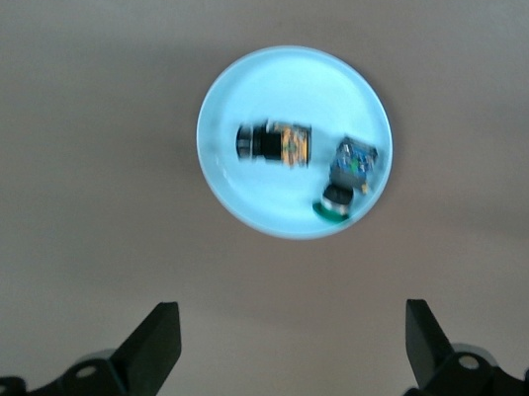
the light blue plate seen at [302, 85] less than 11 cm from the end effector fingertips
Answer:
no
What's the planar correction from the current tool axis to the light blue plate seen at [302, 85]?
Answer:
left 0.6 cm, up 11.7 cm
